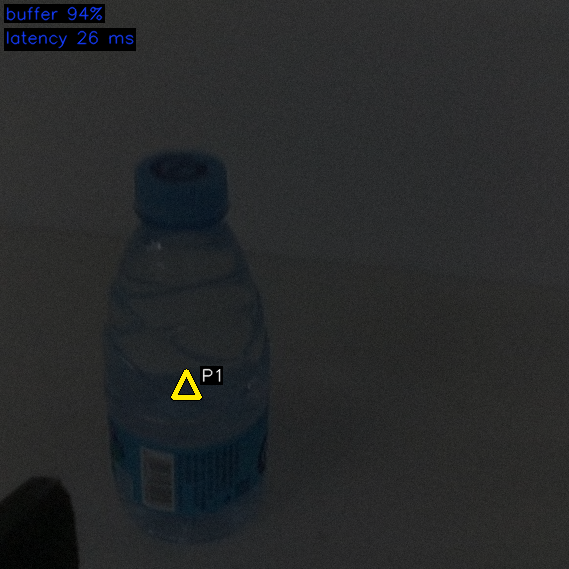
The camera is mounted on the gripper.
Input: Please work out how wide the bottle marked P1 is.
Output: About 0.061m.
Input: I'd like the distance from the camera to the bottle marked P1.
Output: About 0.320m.
